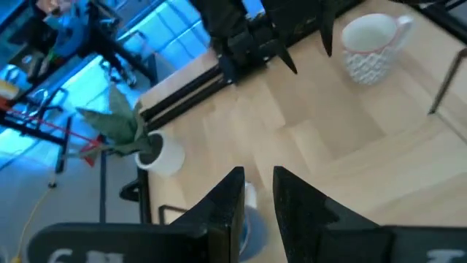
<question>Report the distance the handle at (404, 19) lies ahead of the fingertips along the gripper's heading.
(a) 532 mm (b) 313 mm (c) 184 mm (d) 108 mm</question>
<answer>(b)</answer>
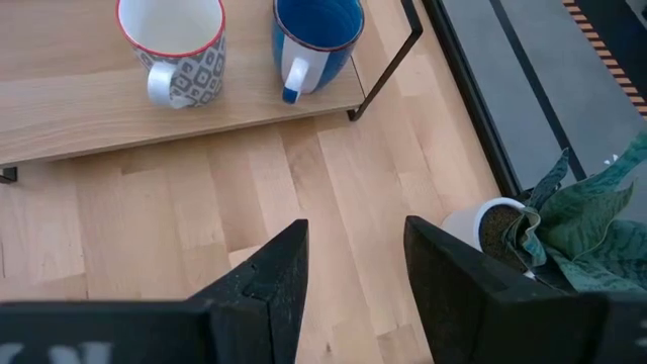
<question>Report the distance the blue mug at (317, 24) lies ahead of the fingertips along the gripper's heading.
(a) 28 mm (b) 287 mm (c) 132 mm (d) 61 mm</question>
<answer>(b)</answer>
